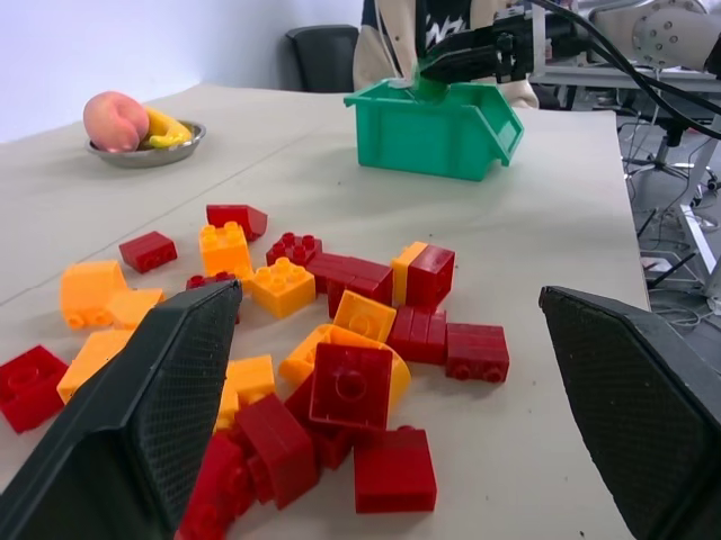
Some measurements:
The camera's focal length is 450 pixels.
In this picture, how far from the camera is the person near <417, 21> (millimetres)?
Depth: 888 millimetres.

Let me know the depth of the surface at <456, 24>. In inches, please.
About 34.1 inches.

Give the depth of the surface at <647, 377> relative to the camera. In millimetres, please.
Approximately 67 millimetres.

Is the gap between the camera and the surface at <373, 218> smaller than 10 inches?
No.

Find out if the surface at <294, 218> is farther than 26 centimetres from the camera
Yes.

